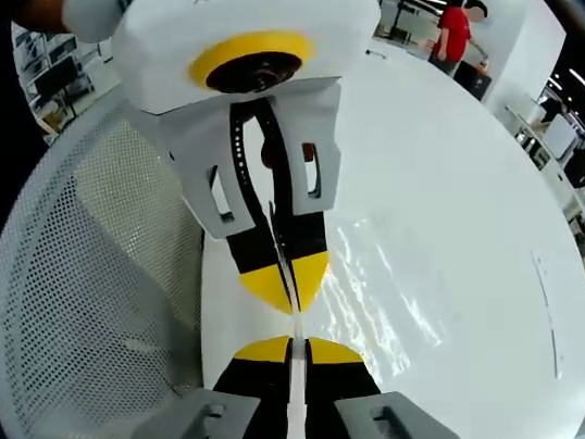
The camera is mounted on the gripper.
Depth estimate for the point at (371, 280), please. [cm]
22 cm.
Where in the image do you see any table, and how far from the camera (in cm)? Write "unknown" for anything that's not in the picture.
(470, 165), 38 cm
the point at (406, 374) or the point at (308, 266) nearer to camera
The point at (308, 266).
